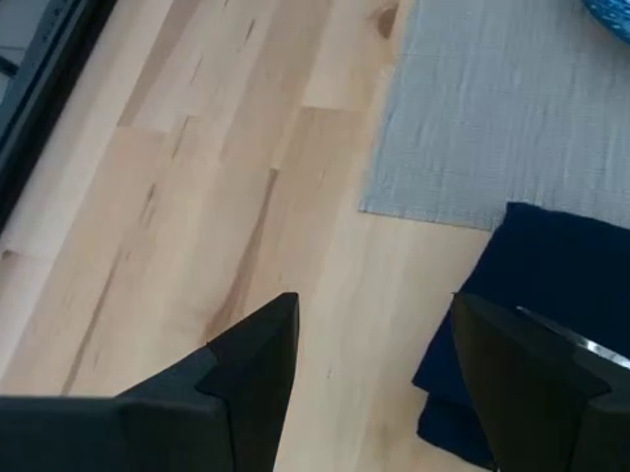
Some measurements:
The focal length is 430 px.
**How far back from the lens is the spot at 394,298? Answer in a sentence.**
From the lens, the spot at 394,298 is about 22.2 centimetres away.

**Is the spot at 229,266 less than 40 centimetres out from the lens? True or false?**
true

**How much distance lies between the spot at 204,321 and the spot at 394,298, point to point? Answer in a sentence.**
The segment joining the spot at 204,321 and the spot at 394,298 has a length of 10.8 centimetres.

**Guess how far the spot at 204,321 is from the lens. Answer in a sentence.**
The distance between the lens and the spot at 204,321 is 24.5 centimetres.

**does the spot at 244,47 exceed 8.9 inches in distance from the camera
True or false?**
true

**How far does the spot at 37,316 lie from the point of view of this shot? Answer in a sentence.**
From the viewpoint of this photo, the spot at 37,316 is 27.5 centimetres away.

